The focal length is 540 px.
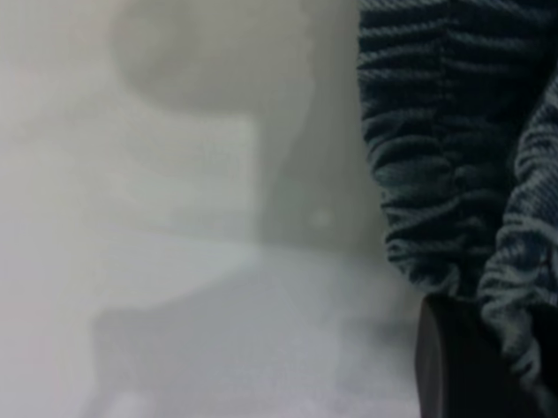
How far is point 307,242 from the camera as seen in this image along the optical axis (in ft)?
0.503

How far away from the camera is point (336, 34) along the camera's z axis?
0.468 feet

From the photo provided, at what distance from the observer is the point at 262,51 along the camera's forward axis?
14.2cm

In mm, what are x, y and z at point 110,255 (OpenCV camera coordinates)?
(-47, 13, 151)

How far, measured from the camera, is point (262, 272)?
0.154m

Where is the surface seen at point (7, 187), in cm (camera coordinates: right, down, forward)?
(-7.1, -0.6, 14.5)

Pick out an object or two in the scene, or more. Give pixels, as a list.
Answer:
- waistband [437,147]

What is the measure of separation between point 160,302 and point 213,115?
55mm

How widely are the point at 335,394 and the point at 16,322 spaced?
0.094 metres

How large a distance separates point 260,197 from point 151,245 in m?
0.033

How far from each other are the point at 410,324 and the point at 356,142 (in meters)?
0.057

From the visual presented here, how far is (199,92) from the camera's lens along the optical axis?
0.143 meters

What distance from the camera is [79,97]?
14.2cm

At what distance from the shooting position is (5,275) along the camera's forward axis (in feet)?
0.490

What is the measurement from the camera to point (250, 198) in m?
0.150
